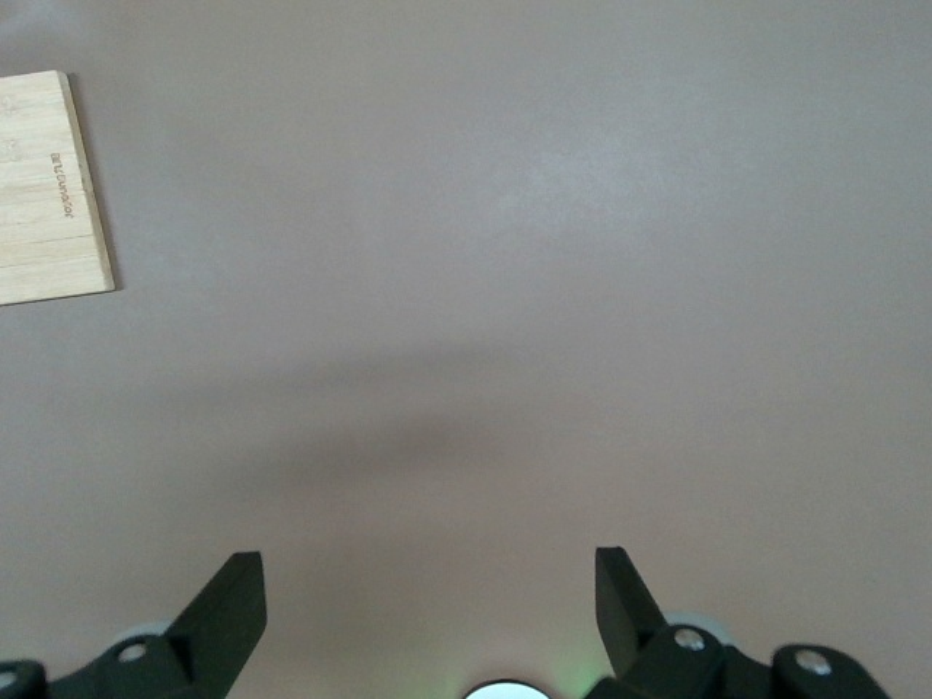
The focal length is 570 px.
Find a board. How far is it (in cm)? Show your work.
Pixel: (53, 248)
Endpoints: (29, 75), (57, 297)
Size in pixels = sqrt((57 - 29)^2 + (297 - 75)^2) = 224 px
Real size: about 23.9 cm
Distance from the camera = focal length * real size / size in pixels = 570 * 23.9 / 224 = 60.8 cm
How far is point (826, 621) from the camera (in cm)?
68.0
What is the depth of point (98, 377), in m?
0.674
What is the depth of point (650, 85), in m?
0.588
